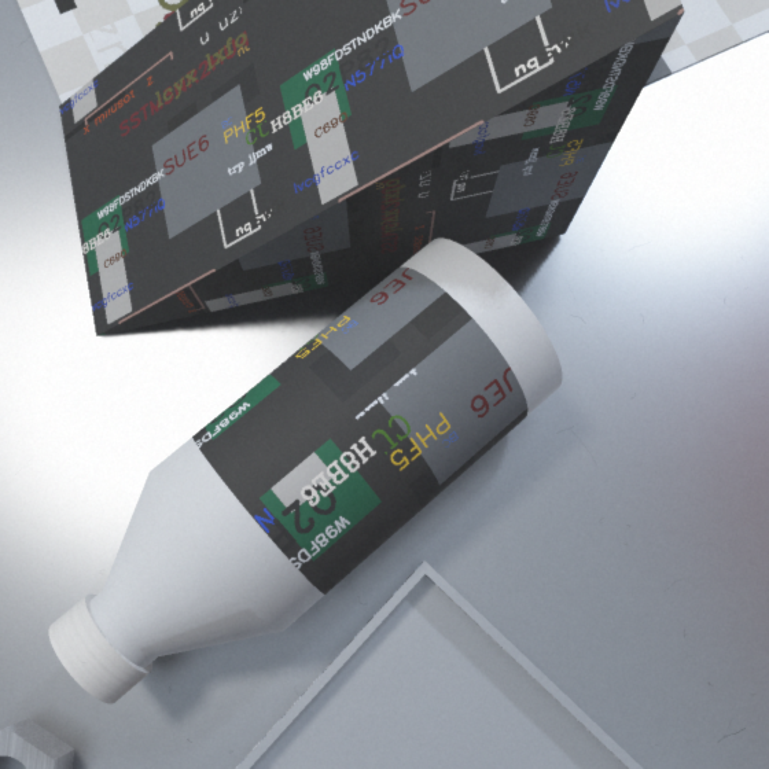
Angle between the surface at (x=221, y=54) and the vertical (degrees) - 55°
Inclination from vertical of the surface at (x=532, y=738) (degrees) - 90°
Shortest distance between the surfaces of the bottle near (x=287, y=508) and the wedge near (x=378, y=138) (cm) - 0.6 cm
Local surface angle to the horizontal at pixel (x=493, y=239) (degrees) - 90°
